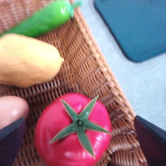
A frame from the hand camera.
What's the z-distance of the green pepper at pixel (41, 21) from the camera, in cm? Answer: Depth: 22.1 centimetres.
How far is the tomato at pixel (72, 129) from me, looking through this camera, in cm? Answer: Its depth is about 14.5 centimetres.
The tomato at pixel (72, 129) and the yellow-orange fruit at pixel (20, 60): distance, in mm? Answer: Looks like 101 millimetres.
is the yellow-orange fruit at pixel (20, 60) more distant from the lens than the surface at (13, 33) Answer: no
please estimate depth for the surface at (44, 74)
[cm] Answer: That's 19.7 centimetres.
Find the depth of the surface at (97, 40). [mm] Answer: Depth: 291 millimetres.
